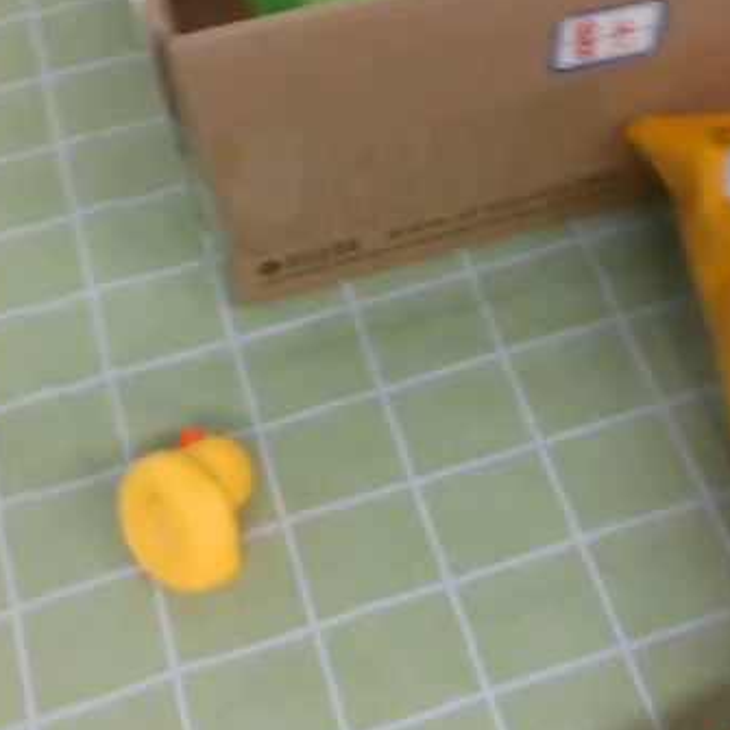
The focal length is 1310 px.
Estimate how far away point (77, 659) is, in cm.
44.5
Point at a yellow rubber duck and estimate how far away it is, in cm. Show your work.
Location: (179, 495)
Endpoints: (169, 584), (196, 431)
Size in pixels = √((196 − 169)² + (584 − 431)²) = 155 px
Physical size ≈ 5.3 cm
Distance from the camera = focal length × physical size ÷ size in pixels = 1310 × 5.3 ÷ 155 = 44.8 cm
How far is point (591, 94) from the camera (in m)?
0.459
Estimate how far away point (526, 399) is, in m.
0.492
